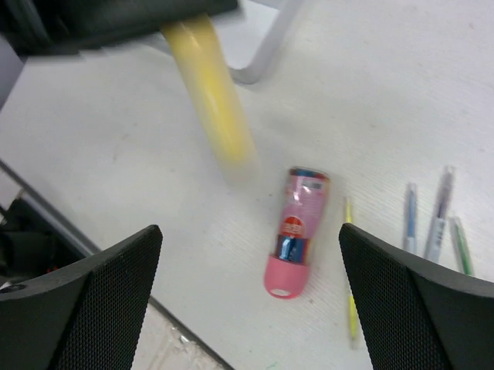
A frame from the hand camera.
Operator: Need depth of the blurred yellow marker from the camera. (Unit: centimetres) A rough figure will do.
Robot: 15
Operator: Figure out the distance from the fingertips to the blue pen. (Unit: centimetres) A rough figure will do.
Robot: 22
Operator: What's the horizontal offset of the blurred yellow marker from the tool tip in this view? (Unit: centimetres) A rough figure will do. Use signs: + is right.
Robot: -2
